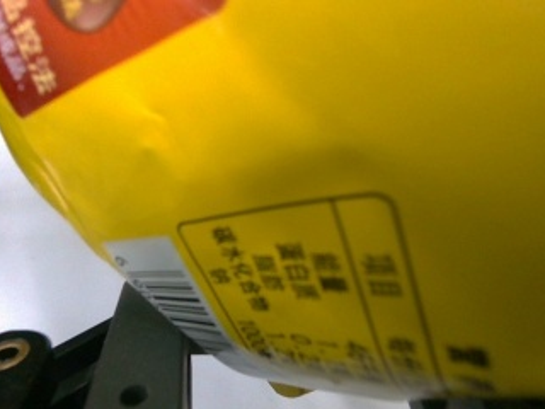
Prompt: Camera-to-point [159, 339] range? Roughly is fine.
Response: 6 cm.

Prompt: Camera-to-point [19, 253] range? Roughly is fine.
Response: 17 cm.

Prompt: Camera-to-point [70, 292] range? Roughly is fine.
Response: 16 cm.

Prompt: Camera-to-point [48, 331] range? Roughly is fine.
Response: 15 cm.

Prompt: Camera-to-point [0, 322] range? Roughly is fine.
Response: 15 cm.

